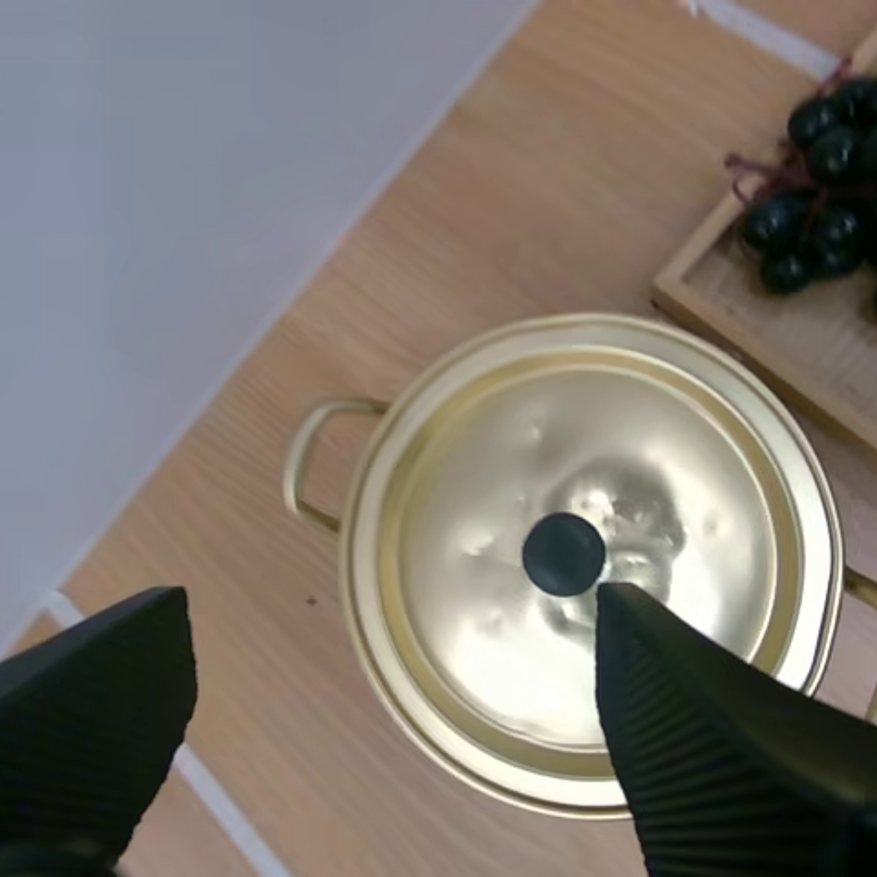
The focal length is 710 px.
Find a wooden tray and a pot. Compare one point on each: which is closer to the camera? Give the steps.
Wooden tray: at (876, 382), depth ≈ 25.2 cm
Pot: at (611, 433), depth ≈ 20.7 cm
Depths: 20.7 < 25.2
Closer to the camera: pot
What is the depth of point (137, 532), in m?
0.32
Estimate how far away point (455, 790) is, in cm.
28.1
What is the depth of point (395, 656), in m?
0.22
